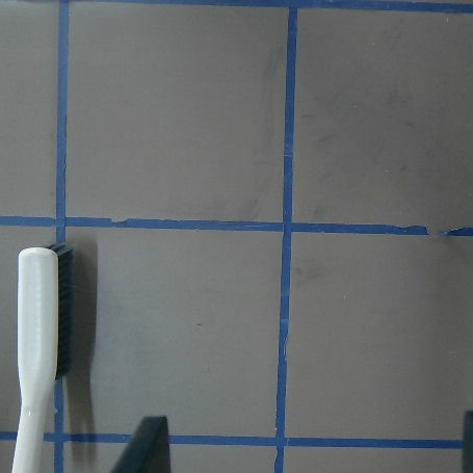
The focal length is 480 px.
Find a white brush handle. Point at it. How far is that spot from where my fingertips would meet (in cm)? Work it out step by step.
Where the fingertips would meet: pixel (314, 426), depth ≈ 16.0 cm
White brush handle: pixel (38, 262), depth ≈ 46.5 cm
Forward = object depth − fingertip depth = 46.5 − 16.0 = 30.5 cm
Right of the fingertips ≈ -24.6 cm
Down from the fingertips ≈ -4.4 cm
Total distance = √(forward² + right² + down²) = √(30.5² + (-24.6)² + (-4.4)²) = 39.4 cm
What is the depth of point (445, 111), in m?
0.513
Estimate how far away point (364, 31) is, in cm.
50.6
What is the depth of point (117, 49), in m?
0.504
